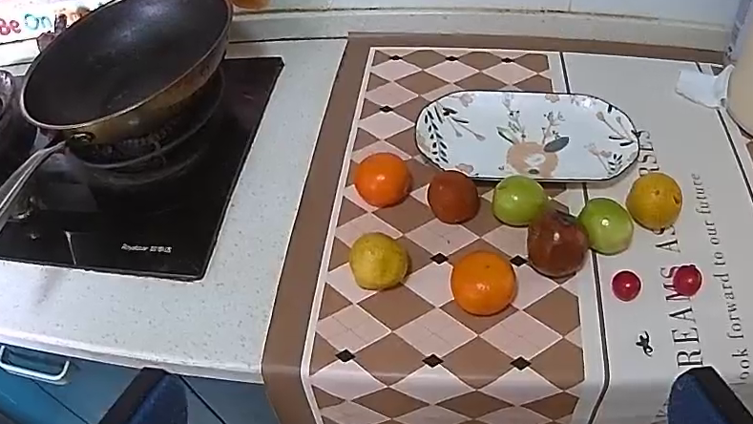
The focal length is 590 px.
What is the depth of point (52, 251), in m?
0.634
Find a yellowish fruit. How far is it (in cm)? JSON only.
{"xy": [378, 260], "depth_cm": 57.2}
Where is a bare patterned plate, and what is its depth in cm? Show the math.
Location: (529, 148)
Endpoints: (413, 132), (638, 141)
Apparent size = sqrt((638 - 413)^2 + (141 - 132)^2) = 225 px
Real size: about 28.4 cm
Distance from the camera = focal length * real size / apparent size = 590 * 28.4 / 225 = 74.5 cm
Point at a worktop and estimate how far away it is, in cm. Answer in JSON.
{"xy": [269, 124], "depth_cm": 77.2}
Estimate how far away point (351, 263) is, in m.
0.580
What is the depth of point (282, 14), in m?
0.889
